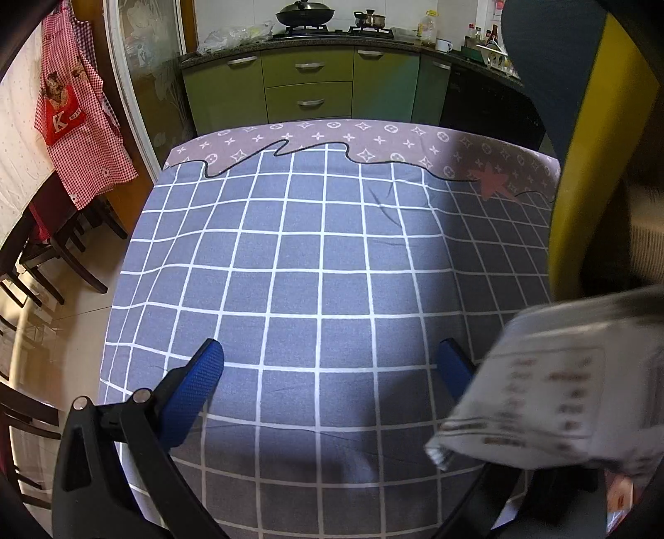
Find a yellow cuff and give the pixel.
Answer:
[589, 165]

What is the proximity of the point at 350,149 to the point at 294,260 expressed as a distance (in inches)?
4.41

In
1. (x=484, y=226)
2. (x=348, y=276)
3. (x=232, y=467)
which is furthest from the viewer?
(x=484, y=226)

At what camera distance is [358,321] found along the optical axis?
124mm

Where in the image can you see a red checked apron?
[79, 116]

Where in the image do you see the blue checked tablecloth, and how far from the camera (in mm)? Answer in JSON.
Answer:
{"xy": [299, 257], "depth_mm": 145}

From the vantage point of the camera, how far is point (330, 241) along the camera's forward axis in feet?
0.498

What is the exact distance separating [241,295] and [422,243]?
11.1 centimetres

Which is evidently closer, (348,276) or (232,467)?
(232,467)

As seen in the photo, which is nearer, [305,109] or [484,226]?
[484,226]

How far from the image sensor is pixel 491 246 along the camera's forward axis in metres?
0.155

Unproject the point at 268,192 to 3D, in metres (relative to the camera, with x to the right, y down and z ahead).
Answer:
(-0.043, -0.057, 0.172)

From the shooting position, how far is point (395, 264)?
0.143 m

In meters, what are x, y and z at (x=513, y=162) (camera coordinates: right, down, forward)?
(0.201, -0.120, 0.205)

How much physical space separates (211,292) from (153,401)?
0.264ft

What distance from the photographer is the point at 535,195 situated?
199 millimetres

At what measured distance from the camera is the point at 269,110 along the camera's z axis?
1120mm

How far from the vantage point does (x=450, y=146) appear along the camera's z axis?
20.2 centimetres

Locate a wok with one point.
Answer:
(305, 15)

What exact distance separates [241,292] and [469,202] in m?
0.184

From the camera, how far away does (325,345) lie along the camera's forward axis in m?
0.117
